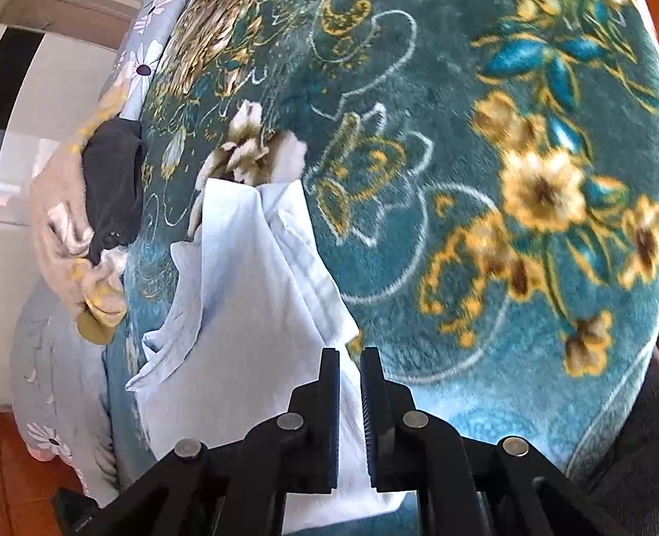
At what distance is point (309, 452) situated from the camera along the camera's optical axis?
2.78 inches

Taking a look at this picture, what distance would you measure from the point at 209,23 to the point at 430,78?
0.444 metres

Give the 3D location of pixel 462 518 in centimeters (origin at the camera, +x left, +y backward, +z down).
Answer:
(-2.4, -4.3, 4.6)

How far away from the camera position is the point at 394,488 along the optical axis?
63 millimetres

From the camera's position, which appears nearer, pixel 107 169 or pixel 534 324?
pixel 534 324

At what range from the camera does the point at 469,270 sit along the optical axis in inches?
5.44

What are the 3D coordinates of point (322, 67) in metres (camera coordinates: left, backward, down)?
(0.006, -0.203, -0.143)

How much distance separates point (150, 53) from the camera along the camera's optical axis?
520 mm

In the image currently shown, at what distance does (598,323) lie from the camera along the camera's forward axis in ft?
0.334

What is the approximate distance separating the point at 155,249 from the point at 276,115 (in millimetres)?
252

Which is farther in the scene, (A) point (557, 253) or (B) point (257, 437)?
(A) point (557, 253)

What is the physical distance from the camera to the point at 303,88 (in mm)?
215

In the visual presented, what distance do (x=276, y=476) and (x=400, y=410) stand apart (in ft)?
0.129

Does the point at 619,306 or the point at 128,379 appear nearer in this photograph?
the point at 619,306

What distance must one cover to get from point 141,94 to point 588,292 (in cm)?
76.8

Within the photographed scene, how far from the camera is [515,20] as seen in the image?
0.120 metres

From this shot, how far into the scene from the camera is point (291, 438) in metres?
0.071
